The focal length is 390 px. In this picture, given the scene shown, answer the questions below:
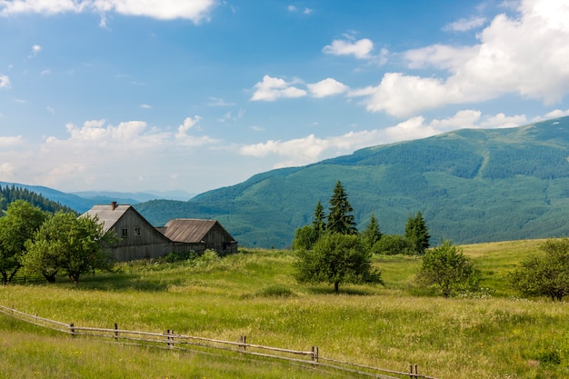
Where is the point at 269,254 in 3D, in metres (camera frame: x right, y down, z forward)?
(-2.86, 12.33, 74.25)

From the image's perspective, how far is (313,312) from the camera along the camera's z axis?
2695cm

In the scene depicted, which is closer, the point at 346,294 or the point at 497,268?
the point at 346,294

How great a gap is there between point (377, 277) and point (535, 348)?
19.4 metres

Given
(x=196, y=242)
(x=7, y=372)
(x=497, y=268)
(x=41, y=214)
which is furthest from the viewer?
(x=196, y=242)

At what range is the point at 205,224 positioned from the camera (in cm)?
7081

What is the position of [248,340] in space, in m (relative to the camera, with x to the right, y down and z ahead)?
(-1.99, 8.35, 21.50)

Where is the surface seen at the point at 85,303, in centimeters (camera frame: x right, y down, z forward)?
(-1445, 827, 2828)

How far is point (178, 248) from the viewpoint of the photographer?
6525 centimetres

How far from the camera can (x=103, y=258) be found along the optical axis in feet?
130

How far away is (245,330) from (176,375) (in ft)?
32.4

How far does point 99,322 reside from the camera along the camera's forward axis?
24578 millimetres

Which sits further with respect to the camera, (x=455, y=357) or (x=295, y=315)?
(x=295, y=315)

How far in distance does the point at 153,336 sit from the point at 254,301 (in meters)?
12.5

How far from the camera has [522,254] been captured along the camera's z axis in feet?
199

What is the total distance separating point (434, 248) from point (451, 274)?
114 inches

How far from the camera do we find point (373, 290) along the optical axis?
41594 millimetres

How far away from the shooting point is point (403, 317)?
2517 centimetres

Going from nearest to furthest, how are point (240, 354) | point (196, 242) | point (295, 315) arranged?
point (240, 354) → point (295, 315) → point (196, 242)

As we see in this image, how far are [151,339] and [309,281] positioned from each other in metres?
20.3

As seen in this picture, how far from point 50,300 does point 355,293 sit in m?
27.0

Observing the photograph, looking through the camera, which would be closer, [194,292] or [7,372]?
[7,372]

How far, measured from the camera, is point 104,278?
143 ft
